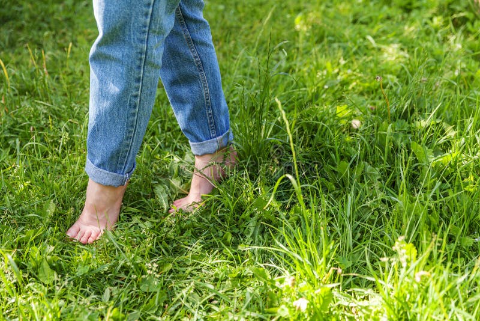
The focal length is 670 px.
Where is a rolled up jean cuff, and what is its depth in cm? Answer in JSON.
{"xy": [107, 175], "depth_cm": 188.9}
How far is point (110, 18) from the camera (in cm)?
167.6
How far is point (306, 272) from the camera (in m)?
1.729
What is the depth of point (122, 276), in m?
1.819
